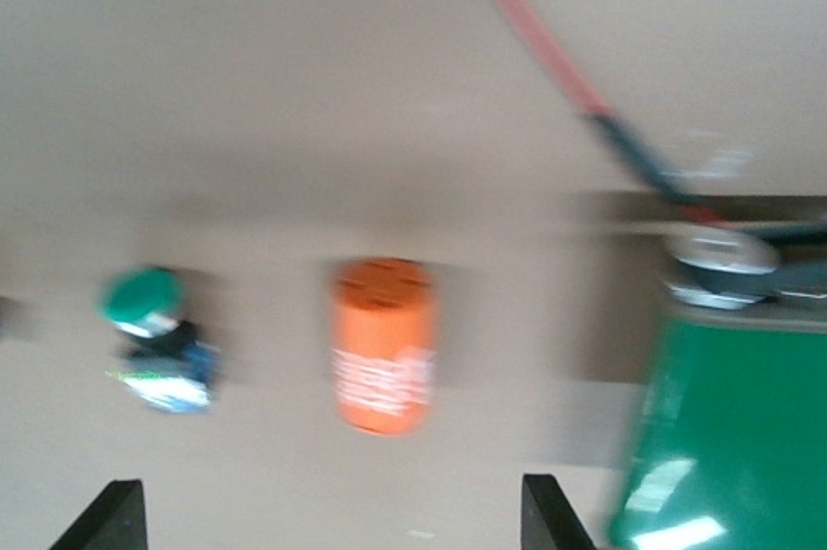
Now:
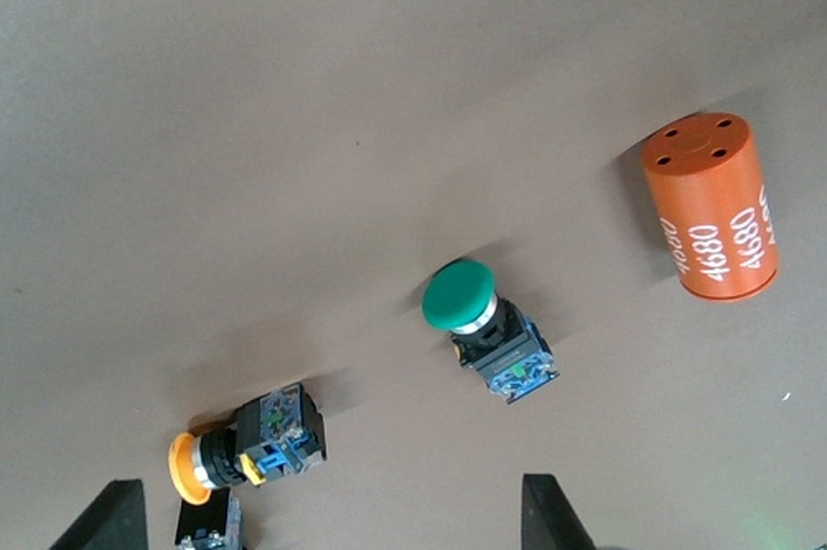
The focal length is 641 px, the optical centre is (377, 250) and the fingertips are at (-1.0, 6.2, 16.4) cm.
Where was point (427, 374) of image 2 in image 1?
[98, 348]
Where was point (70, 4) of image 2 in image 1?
out of view
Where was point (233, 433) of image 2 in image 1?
out of view
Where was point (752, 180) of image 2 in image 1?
[412, 342]
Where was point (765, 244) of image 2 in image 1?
[411, 400]
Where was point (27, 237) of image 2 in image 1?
out of view
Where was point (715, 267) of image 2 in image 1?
[351, 394]
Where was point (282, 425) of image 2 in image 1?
out of view
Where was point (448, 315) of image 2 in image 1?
[118, 309]
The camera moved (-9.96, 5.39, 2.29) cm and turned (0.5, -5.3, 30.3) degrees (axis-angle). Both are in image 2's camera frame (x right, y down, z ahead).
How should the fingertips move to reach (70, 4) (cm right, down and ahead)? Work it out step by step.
Same point in image 1: out of view, so can't triangulate
Depth ≈ 23.2 cm
Right of the camera ≈ -11.3 cm
Down from the camera ≈ -9.0 cm
From the fingertips = (right, down, depth) − fingertips = (-11.3, -9.0, 23.2) − (-1.0, 6.2, 16.4) = (-10.3, -15.2, 6.8) cm
Between the fingers? no
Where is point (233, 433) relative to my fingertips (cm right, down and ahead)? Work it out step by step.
Same point in image 1: out of view, so can't triangulate
Depth ≈ 34.2 cm
Right of the camera = (x − centre x) × depth / focal length = (233 − 377) × 34.2 / 641 = -7.7 cm
Down from the camera = (y − centre y) × depth / focal length = (433 − 250) × 34.2 / 641 = 9.8 cm
From the fingertips = (right, down, depth) − fingertips = (-7.7, 9.8, 34.2) − (-1.0, 6.2, 16.4) = (-6.7, 3.6, 17.8) cm
Between the fingers? no
